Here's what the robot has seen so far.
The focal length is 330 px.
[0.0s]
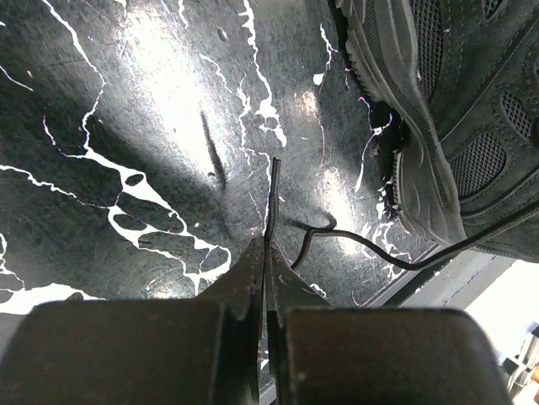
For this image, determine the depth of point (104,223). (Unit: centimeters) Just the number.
13.6

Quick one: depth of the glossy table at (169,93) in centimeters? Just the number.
12.7

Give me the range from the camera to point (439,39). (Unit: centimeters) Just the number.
12.7

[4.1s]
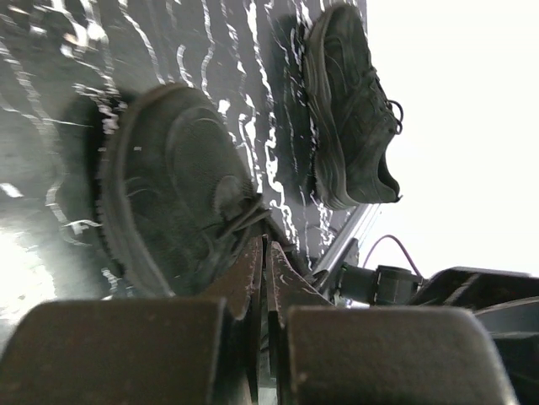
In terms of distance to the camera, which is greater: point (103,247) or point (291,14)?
point (291,14)

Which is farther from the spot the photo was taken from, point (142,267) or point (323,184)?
point (323,184)

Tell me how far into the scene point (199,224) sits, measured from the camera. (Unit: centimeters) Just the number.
20.7

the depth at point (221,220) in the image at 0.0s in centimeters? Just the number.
16.6

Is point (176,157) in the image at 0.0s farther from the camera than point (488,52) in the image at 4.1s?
No.

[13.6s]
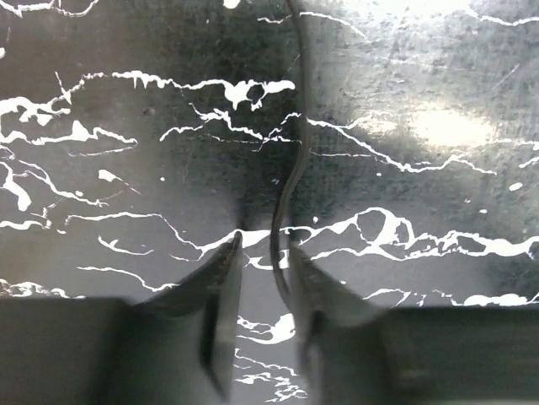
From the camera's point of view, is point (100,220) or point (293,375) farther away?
point (293,375)

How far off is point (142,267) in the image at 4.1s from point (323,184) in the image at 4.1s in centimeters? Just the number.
31.6

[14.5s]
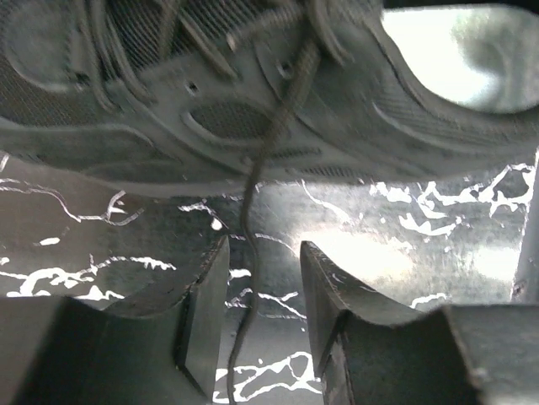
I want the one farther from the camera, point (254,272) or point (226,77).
point (254,272)

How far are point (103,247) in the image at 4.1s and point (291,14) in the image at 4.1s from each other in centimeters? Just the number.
33.4

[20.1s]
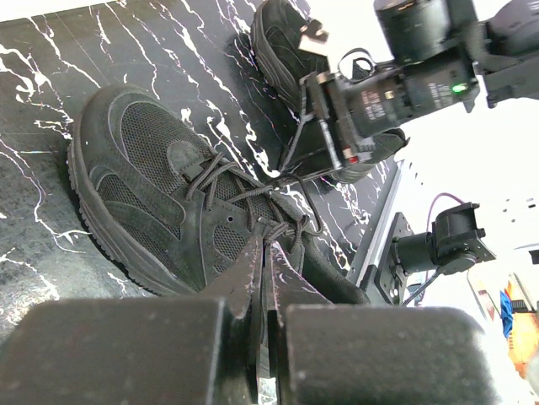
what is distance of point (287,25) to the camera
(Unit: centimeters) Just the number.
42.3

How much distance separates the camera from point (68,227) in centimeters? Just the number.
22.8

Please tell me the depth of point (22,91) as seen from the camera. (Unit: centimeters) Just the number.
23.3

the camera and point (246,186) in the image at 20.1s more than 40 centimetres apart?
No.

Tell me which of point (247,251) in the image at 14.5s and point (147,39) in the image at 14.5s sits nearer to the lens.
point (147,39) in the image at 14.5s

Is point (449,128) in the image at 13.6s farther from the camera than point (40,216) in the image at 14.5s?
No.

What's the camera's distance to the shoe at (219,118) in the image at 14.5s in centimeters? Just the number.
10.8

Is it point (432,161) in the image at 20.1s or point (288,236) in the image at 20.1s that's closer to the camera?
point (288,236) in the image at 20.1s

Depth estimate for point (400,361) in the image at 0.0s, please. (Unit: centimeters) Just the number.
3.2

